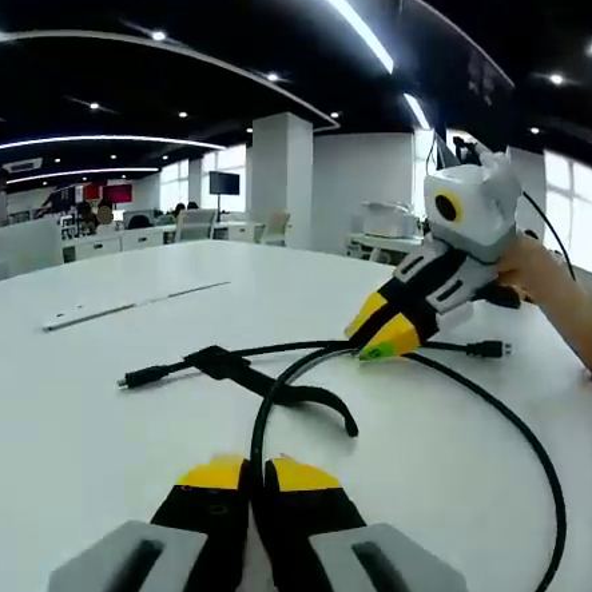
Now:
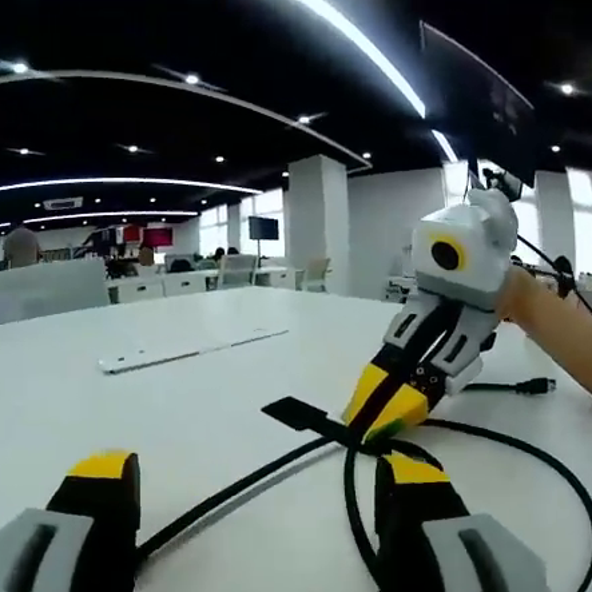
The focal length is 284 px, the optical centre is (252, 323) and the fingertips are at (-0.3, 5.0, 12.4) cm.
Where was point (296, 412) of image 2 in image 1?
[218, 360]
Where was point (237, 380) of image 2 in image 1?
[168, 330]
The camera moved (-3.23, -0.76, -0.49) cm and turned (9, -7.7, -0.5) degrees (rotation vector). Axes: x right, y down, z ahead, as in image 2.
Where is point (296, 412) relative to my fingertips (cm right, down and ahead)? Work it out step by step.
In image 1: (218, 360)
Lens distortion: small
Without the rotation = (218, 360) rotated by (-9, 7.7, 0.5) degrees = (255, 406)
Parallax in x = 255 − 296 = -41 px
Pixels from centre = 255 − 252 = 3 px
Depth = (focal length × move right − pixels from centre × move ahead) / parallax = (284 × (-3.23) − 3 × (-0.49)) / (-41) = (-917.32 − (-1.47)) / (-41) = -915.85 / (-41) = 22.3 cm
Right of the camera ≈ 3.6 cm
Down from the camera ≈ 7.3 cm
From the fingertips = (right, down, depth) − fingertips = (3.6, 7.3, 22.3) − (-0.3, 5.0, 12.4) = (3.9, 2.3, 9.9) cm
Would the fingertips close on that exact spot? no
